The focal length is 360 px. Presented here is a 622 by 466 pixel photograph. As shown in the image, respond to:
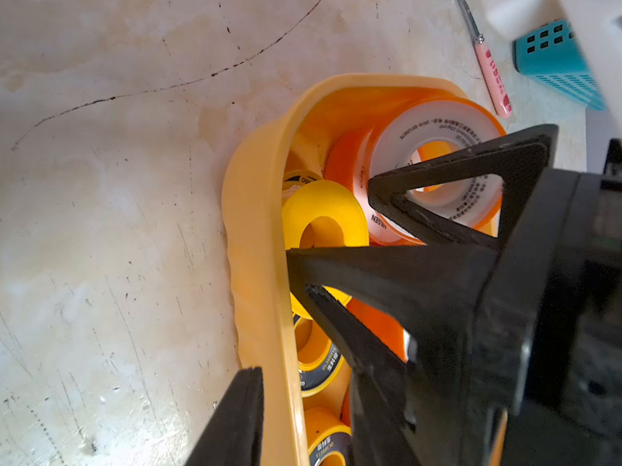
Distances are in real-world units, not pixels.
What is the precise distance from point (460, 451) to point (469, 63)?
328 mm

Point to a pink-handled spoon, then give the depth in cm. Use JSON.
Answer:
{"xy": [491, 68], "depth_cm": 33.6}

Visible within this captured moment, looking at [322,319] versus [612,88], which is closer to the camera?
[612,88]

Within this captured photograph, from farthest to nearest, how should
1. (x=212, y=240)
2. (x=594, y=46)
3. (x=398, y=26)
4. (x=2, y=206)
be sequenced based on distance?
1. (x=398, y=26)
2. (x=212, y=240)
3. (x=2, y=206)
4. (x=594, y=46)

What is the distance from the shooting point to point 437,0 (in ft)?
0.947

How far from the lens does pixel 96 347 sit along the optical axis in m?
0.147

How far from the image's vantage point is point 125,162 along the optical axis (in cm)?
14.7

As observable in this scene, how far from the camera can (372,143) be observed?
174mm

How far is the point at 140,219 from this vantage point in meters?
0.153

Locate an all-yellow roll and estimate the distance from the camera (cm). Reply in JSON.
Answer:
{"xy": [328, 208], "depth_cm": 16.1}

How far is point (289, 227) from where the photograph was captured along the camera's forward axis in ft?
0.487

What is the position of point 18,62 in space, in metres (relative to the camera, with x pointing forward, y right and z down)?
(0.120, -0.107, -0.058)

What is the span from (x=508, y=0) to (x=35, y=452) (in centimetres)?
19.8

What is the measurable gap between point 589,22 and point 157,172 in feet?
0.497

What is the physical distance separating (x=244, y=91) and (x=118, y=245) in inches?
3.65

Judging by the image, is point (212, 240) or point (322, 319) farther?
point (212, 240)

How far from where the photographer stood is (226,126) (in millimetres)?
175

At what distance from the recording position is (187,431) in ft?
0.578

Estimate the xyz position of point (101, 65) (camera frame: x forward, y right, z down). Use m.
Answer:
(0.137, -0.086, -0.065)
